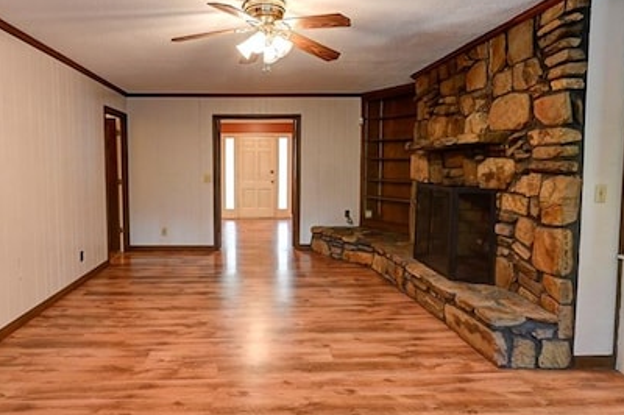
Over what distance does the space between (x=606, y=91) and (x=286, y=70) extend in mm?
2812

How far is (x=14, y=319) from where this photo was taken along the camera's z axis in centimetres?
290

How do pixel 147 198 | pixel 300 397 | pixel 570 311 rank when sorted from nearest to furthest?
pixel 300 397
pixel 570 311
pixel 147 198

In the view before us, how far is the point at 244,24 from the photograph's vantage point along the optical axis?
2837 millimetres

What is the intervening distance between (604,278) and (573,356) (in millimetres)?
527

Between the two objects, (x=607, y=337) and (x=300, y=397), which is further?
(x=607, y=337)

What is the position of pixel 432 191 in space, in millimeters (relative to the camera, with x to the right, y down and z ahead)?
(1126, -169, 4166)

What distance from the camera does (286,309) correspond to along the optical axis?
3.67 meters

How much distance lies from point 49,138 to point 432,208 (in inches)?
142

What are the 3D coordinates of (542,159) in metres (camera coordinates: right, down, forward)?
(1.46, -0.32, 2.89)

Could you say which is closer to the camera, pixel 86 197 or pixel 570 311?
pixel 570 311

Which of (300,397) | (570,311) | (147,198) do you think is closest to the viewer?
(300,397)

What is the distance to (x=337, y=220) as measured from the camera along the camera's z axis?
6.30 meters

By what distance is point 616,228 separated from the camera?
283 cm

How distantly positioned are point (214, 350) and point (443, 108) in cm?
310

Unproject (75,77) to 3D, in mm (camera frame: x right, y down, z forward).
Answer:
(-2437, -1341, 3908)

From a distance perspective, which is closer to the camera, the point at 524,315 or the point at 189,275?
the point at 524,315

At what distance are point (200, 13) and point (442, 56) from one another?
244 centimetres

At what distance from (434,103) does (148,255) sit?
4.12 metres

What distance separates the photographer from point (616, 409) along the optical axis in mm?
2461

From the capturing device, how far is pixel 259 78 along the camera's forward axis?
15.7ft

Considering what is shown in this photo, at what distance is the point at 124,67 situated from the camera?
13.3 feet

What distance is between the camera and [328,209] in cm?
627
